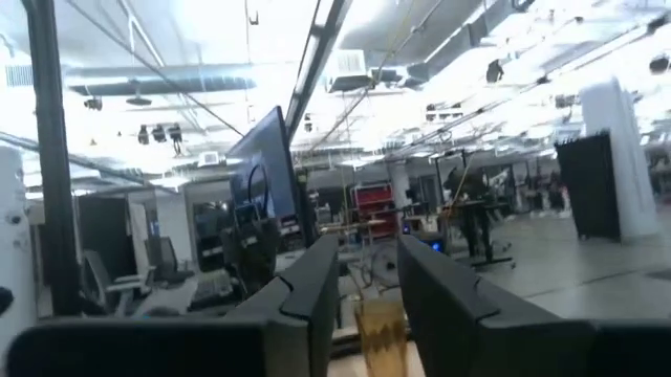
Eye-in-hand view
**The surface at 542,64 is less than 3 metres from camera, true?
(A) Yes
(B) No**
(B)

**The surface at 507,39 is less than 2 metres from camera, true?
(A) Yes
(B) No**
(B)

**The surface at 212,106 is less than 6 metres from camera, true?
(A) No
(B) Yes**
(B)

